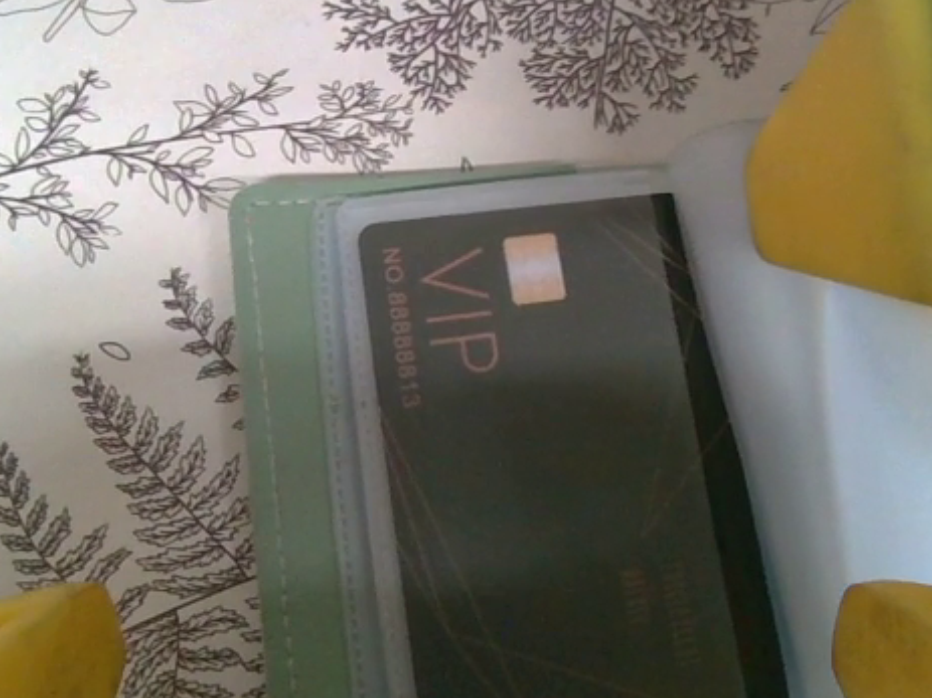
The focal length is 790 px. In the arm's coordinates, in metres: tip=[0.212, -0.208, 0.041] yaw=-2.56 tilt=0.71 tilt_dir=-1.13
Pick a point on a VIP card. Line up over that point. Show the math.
VIP card: pixel (566, 509)
Spot straight below the gripper: (490, 599)
Gap right in the picture ≈ 0.012 m
Gap up in the picture ≈ 0.013 m
Picture right, in the arm's axes = (cos(yaw), sin(yaw)) = (cos(-2.56), sin(-2.56)) = (-0.836, -0.549)
Picture up, in the arm's axes = (-sin(yaw), cos(yaw)) = (0.549, -0.836)
Move = gap right · picture right + gap up · picture up = 0.012 · (-0.836, -0.549) + 0.013 · (0.549, -0.836) = (-0.003, -0.017) m
Target = tip + move = (0.212, -0.208) + (-0.003, -0.017) = (0.209, -0.225) m
Distance to move = √((-0.003)² + (-0.017)²) = 0.017 m
Lined up to begin with (within 0.02 m)? 0.017 < 0.02, so yes
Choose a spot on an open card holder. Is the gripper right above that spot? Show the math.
Open card holder: pixel (274, 509)
Spot straight below the gripper: (490, 599)
Gap right in the picture ≈ -0.032 m
Gap up in the picture ≈ 0.014 m
Picture right, in the arm's axes = (cos(yaw), sin(yaw)) = (cos(-2.56), sin(-2.56)) = (-0.836, -0.549)
Picture up, in the arm's axes = (-sin(yaw), cos(yaw)) = (0.549, -0.836)
Move = gap right · picture right + gap up · picture up = -0.032 · (-0.836, -0.549) + 0.014 · (0.549, -0.836) = (0.034, 0.006) m
Target = tip + move = (0.212, -0.208) + (0.034, 0.006) = (0.246, -0.202) m
Distance to move = √(0.034² + 0.006²) = 0.035 m
Lined up (within 0.02 m)? 0.035 ≥ 0.02, so no
